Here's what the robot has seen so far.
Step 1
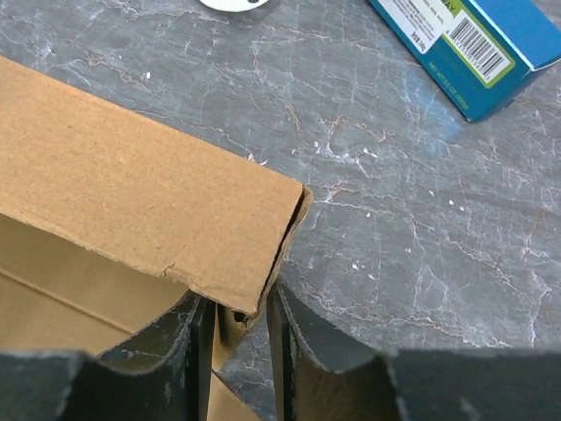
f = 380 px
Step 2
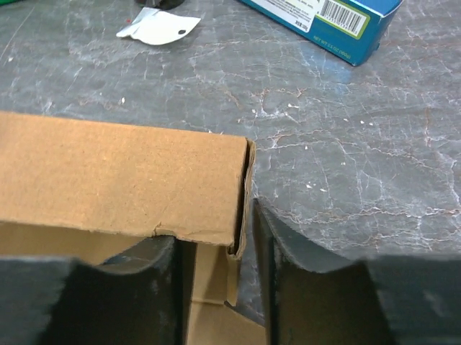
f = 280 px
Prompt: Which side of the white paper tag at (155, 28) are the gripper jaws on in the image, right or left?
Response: Right.

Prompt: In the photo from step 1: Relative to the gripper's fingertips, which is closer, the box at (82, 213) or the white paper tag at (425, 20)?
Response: The box.

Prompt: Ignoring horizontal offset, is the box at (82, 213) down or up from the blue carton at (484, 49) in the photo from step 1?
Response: Down.

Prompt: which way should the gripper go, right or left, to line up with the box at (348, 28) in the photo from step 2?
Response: Right.

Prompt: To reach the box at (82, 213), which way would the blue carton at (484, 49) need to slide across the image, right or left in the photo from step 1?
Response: Left.

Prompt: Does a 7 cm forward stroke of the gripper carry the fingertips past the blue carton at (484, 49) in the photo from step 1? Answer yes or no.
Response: No.

